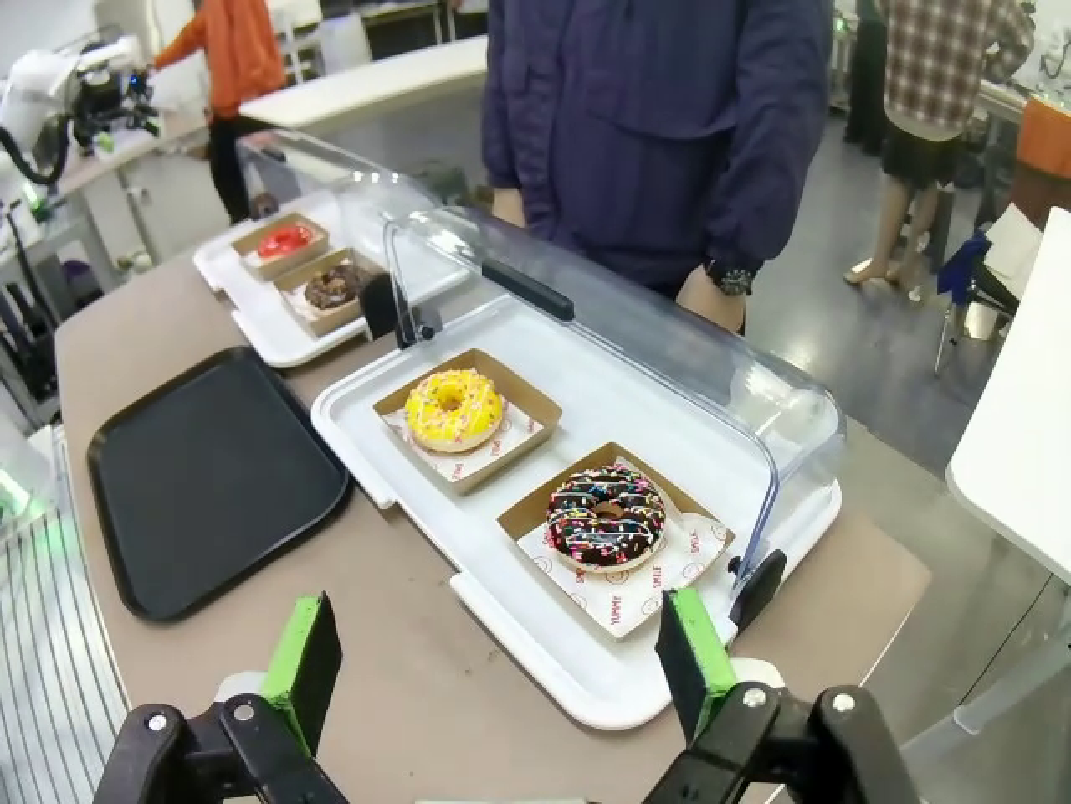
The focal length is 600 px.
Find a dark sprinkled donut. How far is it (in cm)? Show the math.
Location: (608, 511)
Edge pixels: (547, 530), (664, 506)
Size in pixels = √((664 − 547)² + (530 − 506)²) = 119 px
Real size ≈ 9.2 cm
Distance = focal length × real size / size in pixels = 600 × 9.2 / 119 = 46.4 cm
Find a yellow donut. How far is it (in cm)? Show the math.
Location: (456, 409)
Edge pixels: (407, 411), (502, 411)
Size in pixels = 502 − 407 = 95 px
Real size ≈ 9.0 cm
Distance = focal length × real size / size in pixels = 600 × 9.0 / 95 = 56.8 cm
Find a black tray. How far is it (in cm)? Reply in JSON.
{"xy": [213, 476], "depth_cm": 56.9}
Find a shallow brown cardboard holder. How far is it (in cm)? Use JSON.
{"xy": [522, 394], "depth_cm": 59.2}
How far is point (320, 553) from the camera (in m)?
0.496
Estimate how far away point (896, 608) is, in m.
0.415
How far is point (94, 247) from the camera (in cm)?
155.8
